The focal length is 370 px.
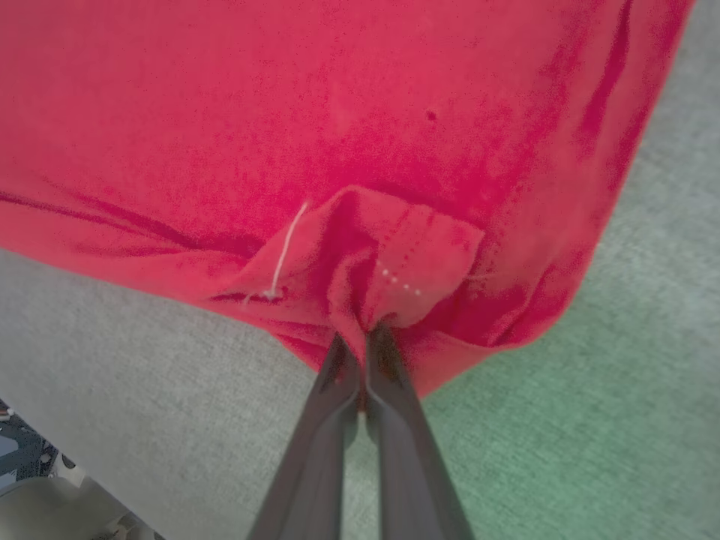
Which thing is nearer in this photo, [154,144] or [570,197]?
[570,197]

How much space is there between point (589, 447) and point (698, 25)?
0.344 ft

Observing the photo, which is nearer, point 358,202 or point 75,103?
point 358,202

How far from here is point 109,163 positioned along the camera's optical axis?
11.9 centimetres

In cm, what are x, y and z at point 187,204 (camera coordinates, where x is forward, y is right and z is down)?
(11.4, -5.4, -2.1)

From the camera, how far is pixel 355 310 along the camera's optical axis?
0.320 feet

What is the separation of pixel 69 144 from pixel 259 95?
2.87 inches

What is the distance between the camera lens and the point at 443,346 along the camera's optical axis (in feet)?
0.325

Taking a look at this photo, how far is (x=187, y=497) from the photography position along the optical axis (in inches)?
5.06

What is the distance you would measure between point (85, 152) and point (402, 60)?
10.8 cm

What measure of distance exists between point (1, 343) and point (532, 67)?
8.46 inches

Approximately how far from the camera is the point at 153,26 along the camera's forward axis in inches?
4.28

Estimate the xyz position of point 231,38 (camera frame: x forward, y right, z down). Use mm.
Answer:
(104, -37, -67)

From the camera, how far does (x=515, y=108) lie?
0.091 metres

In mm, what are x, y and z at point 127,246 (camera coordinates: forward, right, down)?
(117, -76, -8)

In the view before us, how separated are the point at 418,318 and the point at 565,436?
4.9 centimetres

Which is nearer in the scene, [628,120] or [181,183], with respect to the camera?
[628,120]

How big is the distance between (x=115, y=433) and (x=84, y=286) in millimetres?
56

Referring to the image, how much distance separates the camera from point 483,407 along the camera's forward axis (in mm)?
99

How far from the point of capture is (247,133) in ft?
0.352

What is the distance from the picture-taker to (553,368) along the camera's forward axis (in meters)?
0.094
